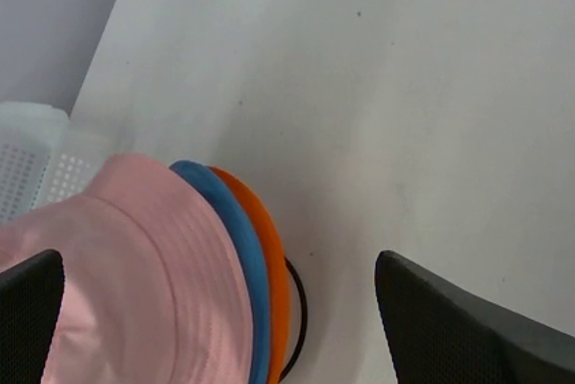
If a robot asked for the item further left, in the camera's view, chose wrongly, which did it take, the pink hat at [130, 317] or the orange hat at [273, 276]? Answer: the orange hat
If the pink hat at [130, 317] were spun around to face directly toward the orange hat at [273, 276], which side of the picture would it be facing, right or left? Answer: right
